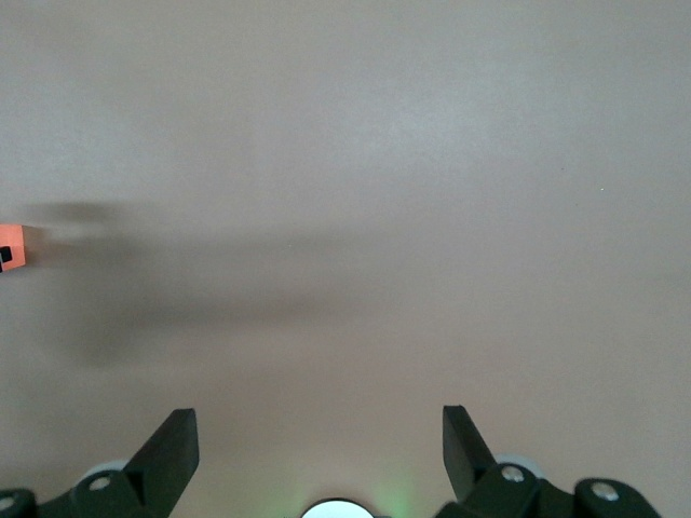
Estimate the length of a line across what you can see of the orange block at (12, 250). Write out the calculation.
Actual size ≈ 6.6 cm
Opposite edges: (12, 225), (12, 268)
Apparent size = 268 − 225 = 43 px
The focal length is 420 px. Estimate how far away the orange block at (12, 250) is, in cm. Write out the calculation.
Distance from the camera = focal length × actual size / apparent size = 420 × 6.6 / 43 = 64.5 cm
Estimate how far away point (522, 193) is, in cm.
60.8
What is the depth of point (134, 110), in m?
0.602
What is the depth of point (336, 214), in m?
0.624
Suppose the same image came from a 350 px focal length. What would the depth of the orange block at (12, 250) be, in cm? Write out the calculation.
Distance from the camera = focal length × actual size / apparent size = 350 × 6.6 / 43 = 53.7 cm
